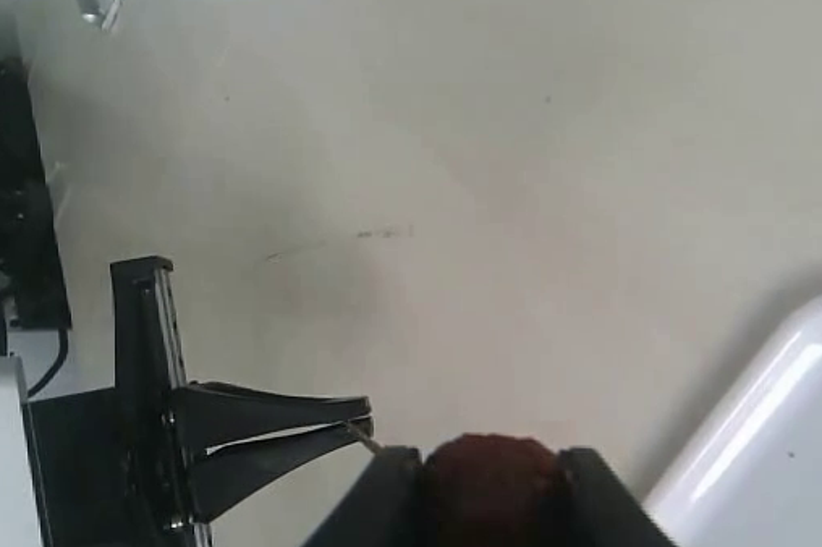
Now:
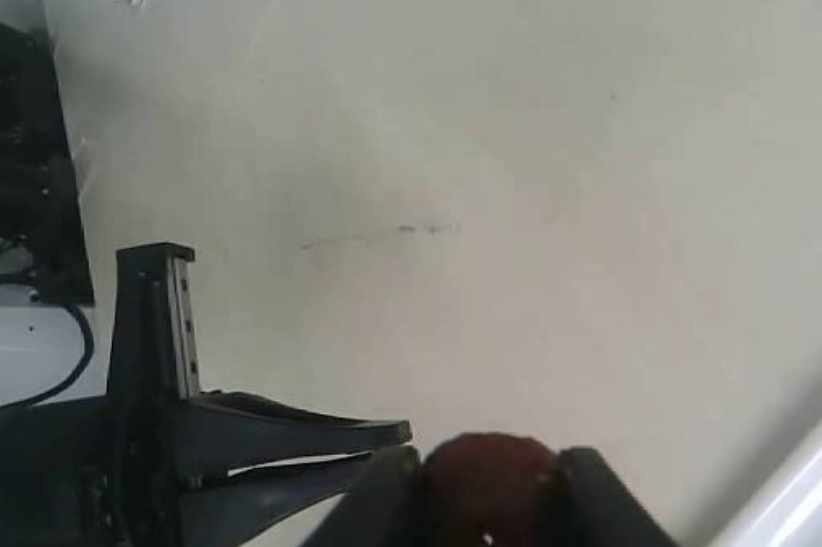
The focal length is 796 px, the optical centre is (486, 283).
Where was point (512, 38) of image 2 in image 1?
[456, 49]
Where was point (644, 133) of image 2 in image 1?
[576, 134]
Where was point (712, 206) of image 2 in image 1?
[636, 199]
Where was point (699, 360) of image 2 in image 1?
[627, 341]
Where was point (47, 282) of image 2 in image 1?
[26, 307]
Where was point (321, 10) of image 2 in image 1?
[281, 29]
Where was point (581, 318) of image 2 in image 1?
[523, 309]
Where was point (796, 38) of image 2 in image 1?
[706, 40]
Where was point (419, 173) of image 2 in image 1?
[375, 181]
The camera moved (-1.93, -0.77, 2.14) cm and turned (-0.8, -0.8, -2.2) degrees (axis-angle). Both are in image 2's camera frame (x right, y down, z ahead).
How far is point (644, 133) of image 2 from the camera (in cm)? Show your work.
Same point in image 1: (576, 134)
Lens distortion: small
With the camera's turn undone = (576, 134) rotated by (0.8, 0.8, 2.2) degrees = (593, 126)
Disparity in x = 593 - 644 = -51 px
Pixels from centre = 593 - 486 = 107 px
Depth = (focal length * move right - pixels from centre * move ahead) / disparity = (796 * (-1.93) - 107 * 2.14) / (-51) = (-1536.28 - 228.98) / (-51) = -1765.26 / (-51) = 34.6 cm
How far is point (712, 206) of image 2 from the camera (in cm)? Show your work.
Same point in image 1: (636, 199)
Lens distortion: small
With the camera's turn undone = (636, 199) rotated by (0.8, 0.8, 2.2) degrees = (651, 194)
Disparity in x = 651 - 712 = -61 px
Pixels from centre = 651 - 486 = 165 px
Depth = (focal length * move right - pixels from centre * move ahead) / disparity = (796 * (-1.93) - 165 * 2.14) / (-61) = (-1536.28 - 353.1) / (-61) = -1889.38 / (-61) = 31.0 cm
